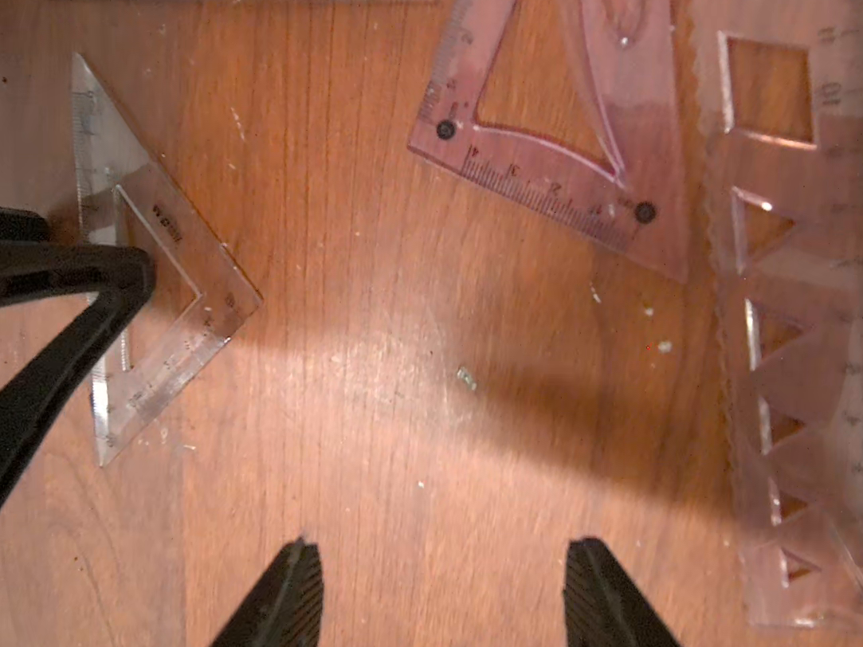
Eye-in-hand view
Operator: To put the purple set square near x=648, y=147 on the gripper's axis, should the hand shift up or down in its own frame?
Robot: up
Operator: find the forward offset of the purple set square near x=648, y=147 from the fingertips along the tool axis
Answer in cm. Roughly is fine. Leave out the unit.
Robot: 5
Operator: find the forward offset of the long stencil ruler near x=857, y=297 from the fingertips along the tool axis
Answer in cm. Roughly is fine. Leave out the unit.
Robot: 3
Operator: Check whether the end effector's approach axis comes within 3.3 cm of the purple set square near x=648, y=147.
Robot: no
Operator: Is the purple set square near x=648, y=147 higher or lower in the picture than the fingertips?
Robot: higher
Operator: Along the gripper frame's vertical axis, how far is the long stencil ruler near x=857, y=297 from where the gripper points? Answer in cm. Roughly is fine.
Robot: up by 4
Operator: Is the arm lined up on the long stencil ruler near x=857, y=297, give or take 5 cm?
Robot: no
